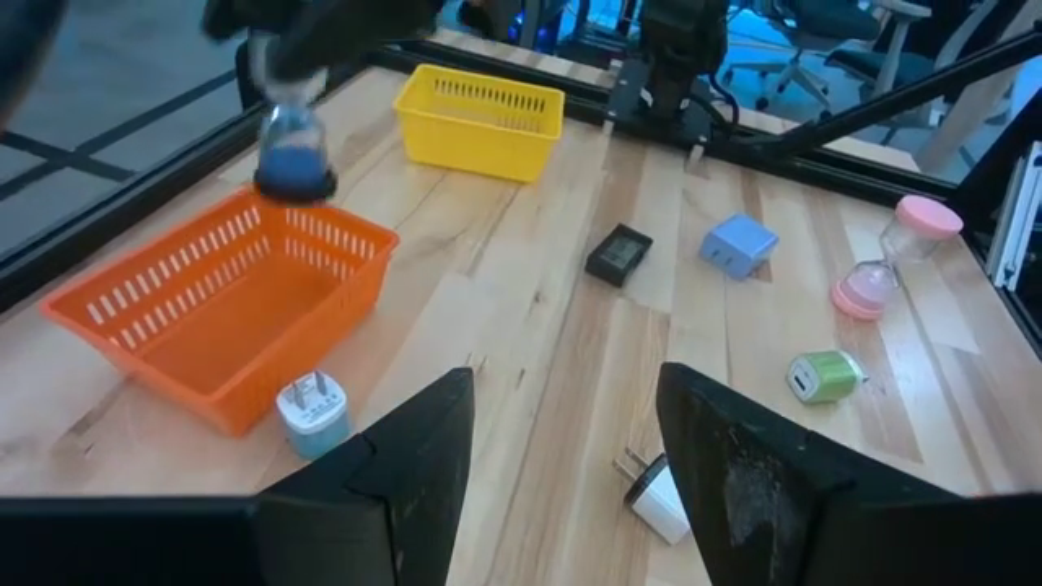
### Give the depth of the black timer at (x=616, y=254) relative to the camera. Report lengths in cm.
around 43.2 cm

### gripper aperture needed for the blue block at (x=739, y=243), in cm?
around 4.9 cm

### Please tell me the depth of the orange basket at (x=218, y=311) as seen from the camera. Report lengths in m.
around 0.338 m

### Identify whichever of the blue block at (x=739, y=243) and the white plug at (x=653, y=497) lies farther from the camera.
the blue block

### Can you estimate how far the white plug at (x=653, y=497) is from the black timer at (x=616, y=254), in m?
around 0.213 m

